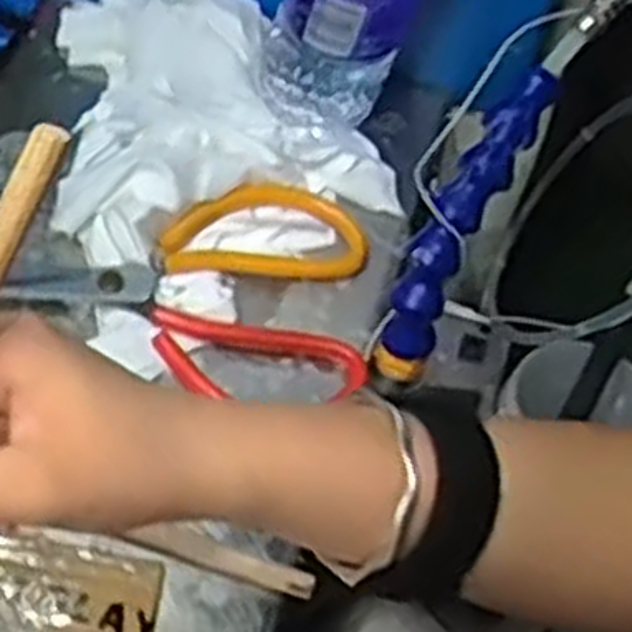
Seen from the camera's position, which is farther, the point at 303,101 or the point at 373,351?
the point at 303,101

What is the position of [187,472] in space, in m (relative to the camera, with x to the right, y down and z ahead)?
(-0.038, 0.046, 0.346)

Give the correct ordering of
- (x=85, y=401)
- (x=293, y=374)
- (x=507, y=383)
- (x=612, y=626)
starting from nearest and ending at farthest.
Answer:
1. (x=85, y=401)
2. (x=612, y=626)
3. (x=293, y=374)
4. (x=507, y=383)

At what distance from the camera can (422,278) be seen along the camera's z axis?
545 mm

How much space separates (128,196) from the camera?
1.899 feet

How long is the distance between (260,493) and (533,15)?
0.375 meters

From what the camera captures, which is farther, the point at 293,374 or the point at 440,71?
the point at 440,71

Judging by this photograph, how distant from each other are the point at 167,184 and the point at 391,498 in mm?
255

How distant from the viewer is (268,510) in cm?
35.8

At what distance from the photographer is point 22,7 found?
755 millimetres

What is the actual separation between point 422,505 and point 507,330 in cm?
33.8

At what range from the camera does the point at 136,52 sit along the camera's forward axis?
667 millimetres

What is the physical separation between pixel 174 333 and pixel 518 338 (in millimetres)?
225

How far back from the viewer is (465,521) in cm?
39.8

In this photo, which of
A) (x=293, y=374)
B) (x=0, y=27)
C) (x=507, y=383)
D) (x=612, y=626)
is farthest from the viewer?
(x=0, y=27)

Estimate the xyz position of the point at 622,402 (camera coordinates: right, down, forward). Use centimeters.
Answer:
(16.7, 4.9, 68.2)

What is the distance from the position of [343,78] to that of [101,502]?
0.377m

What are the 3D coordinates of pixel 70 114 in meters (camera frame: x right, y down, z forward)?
(-0.138, -0.113, 0.666)

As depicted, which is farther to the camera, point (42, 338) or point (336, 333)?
point (336, 333)

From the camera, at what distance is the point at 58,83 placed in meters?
0.675

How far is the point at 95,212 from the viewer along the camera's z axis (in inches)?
23.00

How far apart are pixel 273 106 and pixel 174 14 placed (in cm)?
7.4

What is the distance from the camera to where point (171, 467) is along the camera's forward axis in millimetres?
344
